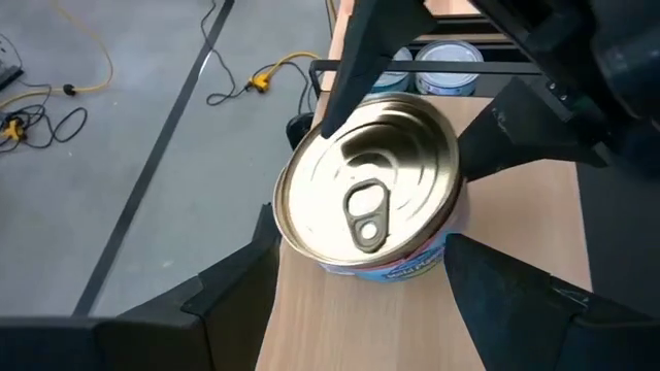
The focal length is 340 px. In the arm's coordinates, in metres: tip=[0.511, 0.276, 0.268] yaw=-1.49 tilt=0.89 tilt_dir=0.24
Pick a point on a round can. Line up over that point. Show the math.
Round can: at (366, 207)
Spot straight below the gripper: (371, 267)
Offset right in the picture ≈ 0.000 m
Offset up in the picture ≈ 0.025 m
Picture right, in the arm's axes = (cos(yaw), sin(yaw)) = (cos(-1.49), sin(-1.49)) = (0.081, -0.997)
Picture up, in the arm's axes = (-sin(yaw), cos(yaw)) = (0.997, 0.081)
Move = offset right × picture right + offset up × picture up = 0.000 × (0.081, -0.997) + 0.025 × (0.997, 0.081) = (0.025, 0.002) m
Goal = tip + move = (0.511, 0.276) + (0.025, 0.002) = (0.536, 0.278) m
Length of the move = √(0.025² + 0.002²) = 0.025 m
Lined up before moving (within 0.02 m)? 0.025 ≥ 0.02, so no
